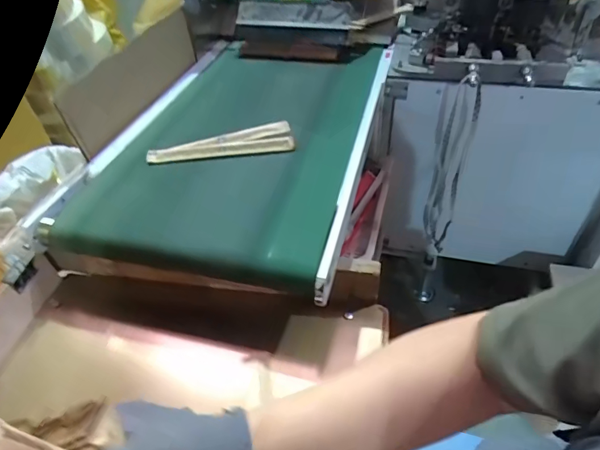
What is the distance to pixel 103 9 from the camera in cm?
165.1

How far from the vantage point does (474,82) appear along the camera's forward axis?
0.778 metres

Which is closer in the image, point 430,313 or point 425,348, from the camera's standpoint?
point 425,348

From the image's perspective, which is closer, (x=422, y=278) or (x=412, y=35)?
(x=412, y=35)

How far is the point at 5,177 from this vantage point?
3.031ft

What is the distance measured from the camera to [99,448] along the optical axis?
238 millimetres

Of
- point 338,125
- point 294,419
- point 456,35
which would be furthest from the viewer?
point 456,35

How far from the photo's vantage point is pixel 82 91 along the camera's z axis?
3.072ft

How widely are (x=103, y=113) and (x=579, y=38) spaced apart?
1038 mm

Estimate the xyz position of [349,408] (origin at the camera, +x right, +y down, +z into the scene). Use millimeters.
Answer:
(35, 129, 300)

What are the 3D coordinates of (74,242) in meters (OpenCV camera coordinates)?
(-0.299, 0.023, 0.562)

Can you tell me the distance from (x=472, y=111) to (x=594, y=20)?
32.0 centimetres

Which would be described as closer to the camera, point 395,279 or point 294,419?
point 294,419

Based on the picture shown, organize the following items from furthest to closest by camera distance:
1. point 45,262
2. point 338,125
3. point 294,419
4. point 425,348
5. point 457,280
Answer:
point 457,280 > point 338,125 > point 45,262 > point 425,348 > point 294,419

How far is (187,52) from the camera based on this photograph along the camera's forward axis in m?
0.939

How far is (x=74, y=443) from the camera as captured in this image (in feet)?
0.764

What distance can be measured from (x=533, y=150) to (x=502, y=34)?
0.249 metres

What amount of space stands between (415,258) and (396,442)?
90.7 cm

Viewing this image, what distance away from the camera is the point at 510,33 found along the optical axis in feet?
2.779

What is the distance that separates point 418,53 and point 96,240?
686 mm

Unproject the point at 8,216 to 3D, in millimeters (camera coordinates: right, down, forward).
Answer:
(-601, -18, 875)

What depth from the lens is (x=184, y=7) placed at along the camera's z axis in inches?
33.70

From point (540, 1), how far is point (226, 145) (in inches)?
25.36
